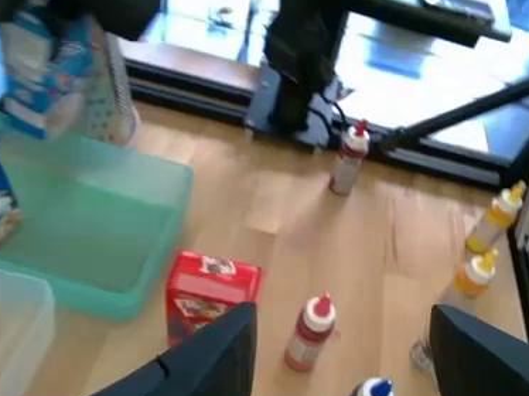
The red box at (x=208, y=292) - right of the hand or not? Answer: No.
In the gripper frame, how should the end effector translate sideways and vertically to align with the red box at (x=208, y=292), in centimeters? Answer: left by 8.5, down by 10.7
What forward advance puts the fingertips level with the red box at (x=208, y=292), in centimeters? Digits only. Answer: 23.8
